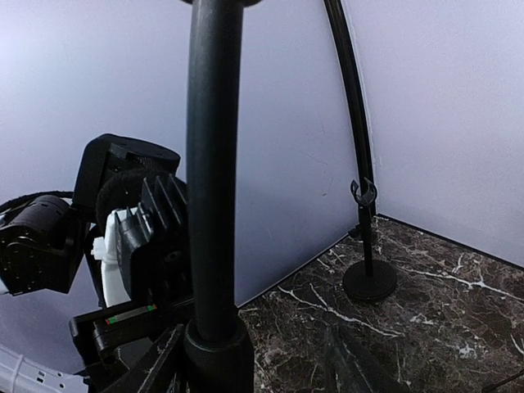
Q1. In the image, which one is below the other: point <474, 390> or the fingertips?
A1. point <474, 390>

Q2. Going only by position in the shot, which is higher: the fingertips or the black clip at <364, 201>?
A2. the black clip at <364, 201>

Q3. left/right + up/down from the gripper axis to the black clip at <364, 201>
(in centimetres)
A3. right: 17.1 centimetres, down: 9.8 centimetres

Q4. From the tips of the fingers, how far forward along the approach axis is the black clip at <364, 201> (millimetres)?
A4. about 313 millimetres

